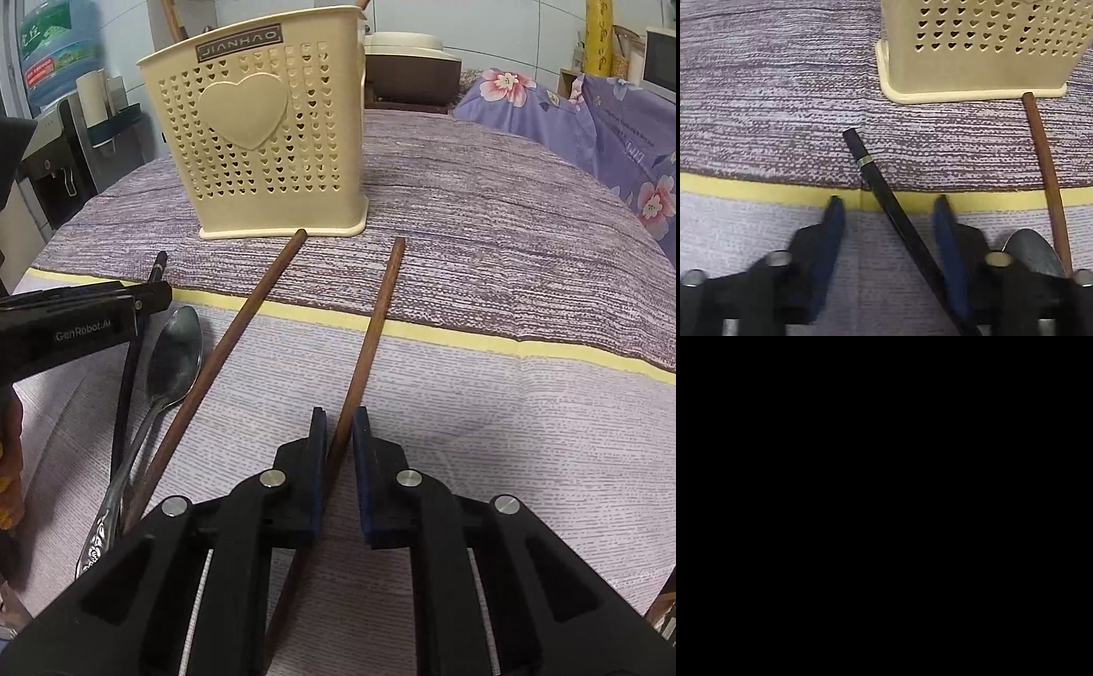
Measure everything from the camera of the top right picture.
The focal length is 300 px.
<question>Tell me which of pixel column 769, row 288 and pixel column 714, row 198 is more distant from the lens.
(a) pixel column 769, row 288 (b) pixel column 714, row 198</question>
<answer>b</answer>
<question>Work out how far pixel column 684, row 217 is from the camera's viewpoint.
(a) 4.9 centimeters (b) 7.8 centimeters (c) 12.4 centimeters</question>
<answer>c</answer>
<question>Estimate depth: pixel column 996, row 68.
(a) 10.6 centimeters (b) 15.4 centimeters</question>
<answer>b</answer>
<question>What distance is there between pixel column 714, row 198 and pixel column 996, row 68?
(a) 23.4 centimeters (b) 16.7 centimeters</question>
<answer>b</answer>
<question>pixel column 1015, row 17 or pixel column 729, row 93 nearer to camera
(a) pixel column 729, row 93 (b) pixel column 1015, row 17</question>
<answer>b</answer>
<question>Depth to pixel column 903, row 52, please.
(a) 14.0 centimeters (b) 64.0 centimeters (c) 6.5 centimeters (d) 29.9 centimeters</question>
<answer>a</answer>
